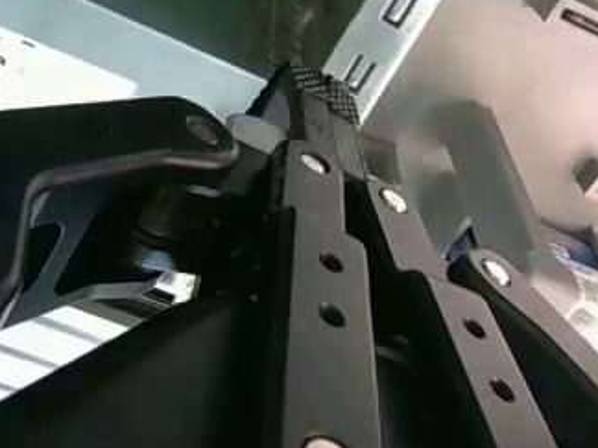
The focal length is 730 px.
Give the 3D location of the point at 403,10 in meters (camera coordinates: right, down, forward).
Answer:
(0.027, -0.055, 0.186)

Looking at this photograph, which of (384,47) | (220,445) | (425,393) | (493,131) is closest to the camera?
(220,445)

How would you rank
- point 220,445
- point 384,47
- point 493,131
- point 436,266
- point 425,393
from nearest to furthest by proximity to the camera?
point 220,445 → point 425,393 → point 436,266 → point 384,47 → point 493,131

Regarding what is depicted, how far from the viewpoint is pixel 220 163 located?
0.367 feet

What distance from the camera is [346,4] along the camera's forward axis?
0.205 m

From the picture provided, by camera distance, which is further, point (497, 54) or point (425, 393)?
point (497, 54)

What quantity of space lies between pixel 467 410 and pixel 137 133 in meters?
0.058

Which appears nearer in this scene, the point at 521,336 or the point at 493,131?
the point at 521,336

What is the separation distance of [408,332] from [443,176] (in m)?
0.321

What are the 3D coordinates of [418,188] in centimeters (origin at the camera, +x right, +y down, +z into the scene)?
(6.7, -2.1, 42.2)

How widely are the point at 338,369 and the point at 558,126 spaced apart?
1.152ft

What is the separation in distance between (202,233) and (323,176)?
0.023m

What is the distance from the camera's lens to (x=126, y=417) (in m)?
0.072

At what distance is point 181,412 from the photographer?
7.5 cm

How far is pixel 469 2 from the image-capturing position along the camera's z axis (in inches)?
13.98

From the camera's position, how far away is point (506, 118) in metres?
0.395

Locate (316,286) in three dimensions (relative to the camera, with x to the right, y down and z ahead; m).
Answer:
(0.002, 0.008, 0.091)

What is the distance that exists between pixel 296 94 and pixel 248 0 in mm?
109

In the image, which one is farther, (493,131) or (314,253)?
(493,131)

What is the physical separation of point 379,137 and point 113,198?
0.311 m

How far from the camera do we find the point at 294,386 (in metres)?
0.075

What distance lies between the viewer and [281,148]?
12.7cm

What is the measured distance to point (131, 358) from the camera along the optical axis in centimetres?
7.9
